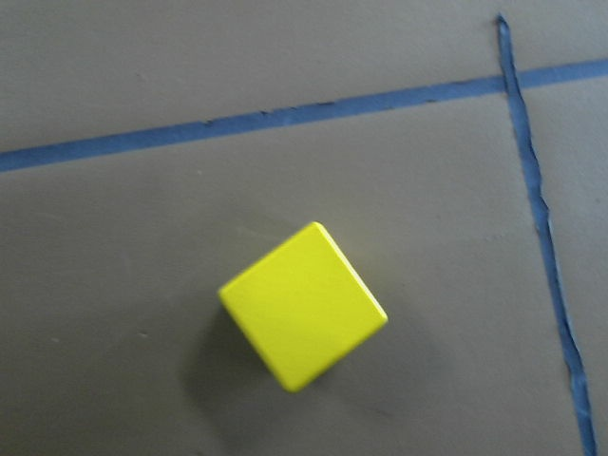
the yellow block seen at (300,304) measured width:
48 millimetres
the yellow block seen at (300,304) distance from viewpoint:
170 millimetres
